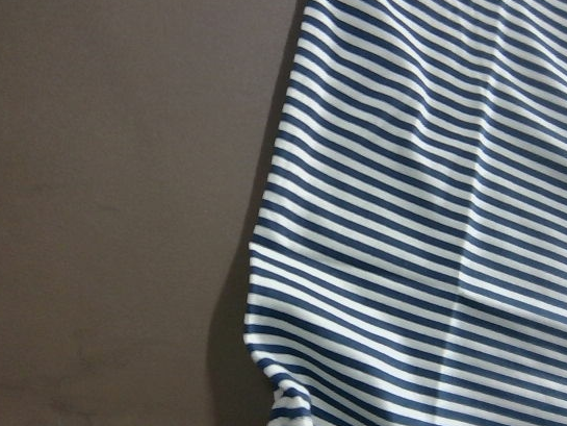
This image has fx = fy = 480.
How far from the spot at pixel (94, 88) is the spot at pixel (272, 351), in m? -> Approx. 0.111 metres
Q: distance between the spot at pixel (281, 54) and the spot at pixel (266, 163), in m? -> Approx. 0.042 metres
Identify whichever of the spot at pixel (18, 91) and the spot at pixel (281, 54) lies farther from the camera. -> The spot at pixel (281, 54)
